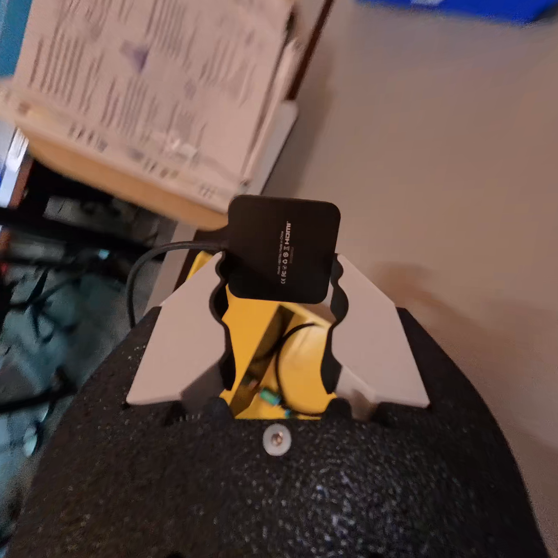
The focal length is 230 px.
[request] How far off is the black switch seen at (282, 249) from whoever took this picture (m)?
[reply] The black switch seen at (282, 249) has a depth from the camera of 0.13m.
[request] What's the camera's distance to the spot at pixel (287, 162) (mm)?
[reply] From the lens, the spot at pixel (287, 162) is about 422mm away.
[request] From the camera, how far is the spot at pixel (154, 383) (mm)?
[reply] From the viewpoint of this photo, the spot at pixel (154, 383) is 65mm away.
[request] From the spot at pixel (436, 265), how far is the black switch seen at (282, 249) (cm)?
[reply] The black switch seen at (282, 249) lies at a distance from the spot at pixel (436, 265) of about 27cm.
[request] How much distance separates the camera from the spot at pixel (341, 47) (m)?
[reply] The spot at pixel (341, 47) lies at roughly 0.40m from the camera.
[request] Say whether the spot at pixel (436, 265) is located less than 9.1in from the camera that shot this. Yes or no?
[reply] no
